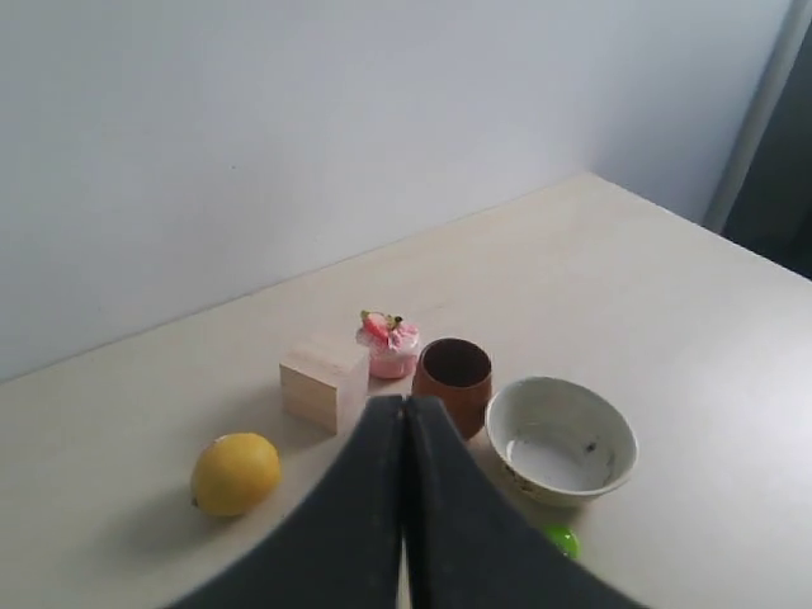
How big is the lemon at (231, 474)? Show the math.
Actual size: about 6.6 cm
Edge pixels: (192, 474), (279, 474)
Apparent size = 279 - 192 = 87 px
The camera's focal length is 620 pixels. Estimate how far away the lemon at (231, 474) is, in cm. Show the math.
Distance from the camera = focal length * actual size / apparent size = 620 * 6.6 / 87 = 47.0 cm
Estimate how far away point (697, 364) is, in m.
0.693
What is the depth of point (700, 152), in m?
1.304
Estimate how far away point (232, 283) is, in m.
0.720
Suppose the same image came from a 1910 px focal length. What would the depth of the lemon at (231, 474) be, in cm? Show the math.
Distance from the camera = focal length * actual size / apparent size = 1910 * 6.6 / 87 = 144.9 cm
